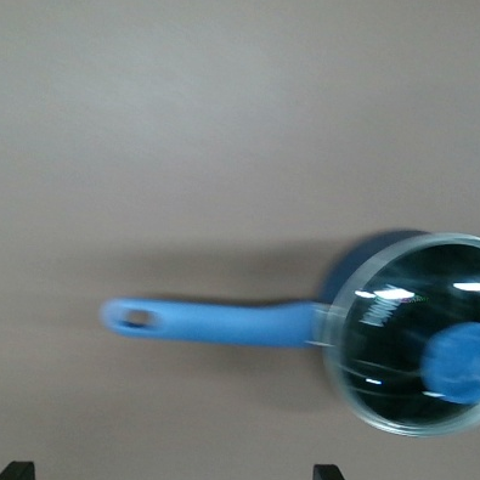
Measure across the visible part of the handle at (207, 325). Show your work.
Actual size ≈ 2.9 cm
Opposite edges: (207, 341), (208, 304)
Size in pixels = √((208 − 207)² + (341 − 304)²) = 37 px
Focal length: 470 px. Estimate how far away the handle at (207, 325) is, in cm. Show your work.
Depth = focal length × actual size ÷ size in pixels = 470 × 2.9 ÷ 37 = 36.8 cm
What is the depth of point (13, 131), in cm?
40.7
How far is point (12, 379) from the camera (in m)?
0.466
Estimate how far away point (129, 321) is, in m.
0.365
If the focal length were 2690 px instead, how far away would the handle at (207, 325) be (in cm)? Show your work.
Depth = focal length × actual size ÷ size in pixels = 2690 × 2.9 ÷ 37 = 210.8 cm
